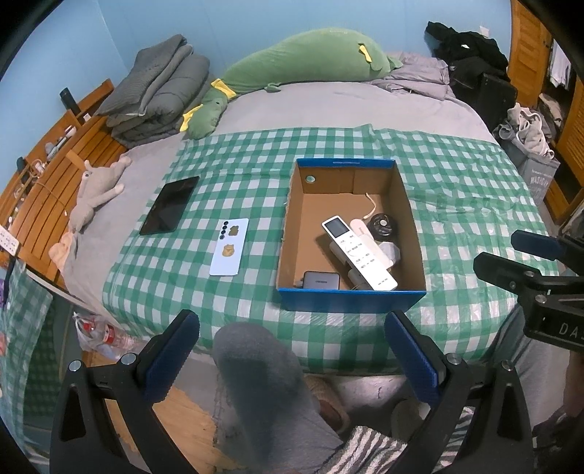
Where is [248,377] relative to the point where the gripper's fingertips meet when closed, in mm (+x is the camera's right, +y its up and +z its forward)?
(-62, -159, 154)

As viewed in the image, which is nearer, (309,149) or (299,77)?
(309,149)

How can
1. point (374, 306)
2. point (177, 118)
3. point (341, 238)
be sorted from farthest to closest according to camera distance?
point (177, 118)
point (341, 238)
point (374, 306)

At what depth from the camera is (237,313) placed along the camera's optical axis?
0.43 m

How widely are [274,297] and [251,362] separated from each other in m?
0.15

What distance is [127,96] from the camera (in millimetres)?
651

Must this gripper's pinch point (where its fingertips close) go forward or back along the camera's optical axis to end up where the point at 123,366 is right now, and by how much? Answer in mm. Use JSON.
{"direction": "back", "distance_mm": 72}

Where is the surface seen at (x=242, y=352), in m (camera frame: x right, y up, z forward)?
(-0.074, -0.162, 0.310)

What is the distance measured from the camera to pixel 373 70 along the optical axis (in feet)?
2.62

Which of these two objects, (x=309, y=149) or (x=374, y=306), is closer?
(x=374, y=306)

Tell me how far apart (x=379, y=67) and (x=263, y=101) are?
2.019ft

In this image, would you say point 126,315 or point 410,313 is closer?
point 410,313

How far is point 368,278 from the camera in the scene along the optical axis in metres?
0.35

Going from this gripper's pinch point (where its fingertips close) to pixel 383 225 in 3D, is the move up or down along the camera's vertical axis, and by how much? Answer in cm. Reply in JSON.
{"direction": "up", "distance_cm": 7.7}

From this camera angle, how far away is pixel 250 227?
0.54 meters

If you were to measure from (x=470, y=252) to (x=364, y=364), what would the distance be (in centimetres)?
34.3

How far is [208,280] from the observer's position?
1.565 ft

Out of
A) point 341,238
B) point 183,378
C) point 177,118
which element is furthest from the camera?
point 177,118

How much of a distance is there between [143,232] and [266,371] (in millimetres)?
595

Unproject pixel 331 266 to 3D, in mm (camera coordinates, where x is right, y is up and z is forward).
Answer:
(82, -42, 446)

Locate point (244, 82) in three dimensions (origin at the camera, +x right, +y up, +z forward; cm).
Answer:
(-24.4, 85.9, 93.1)

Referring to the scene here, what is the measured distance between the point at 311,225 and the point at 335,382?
22.53 inches

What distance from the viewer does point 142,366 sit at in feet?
0.20

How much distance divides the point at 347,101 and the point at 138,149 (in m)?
1.12

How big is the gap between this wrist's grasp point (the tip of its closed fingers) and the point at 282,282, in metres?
0.22

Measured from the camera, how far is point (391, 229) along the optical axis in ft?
1.44

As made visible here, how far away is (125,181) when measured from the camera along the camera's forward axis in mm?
840
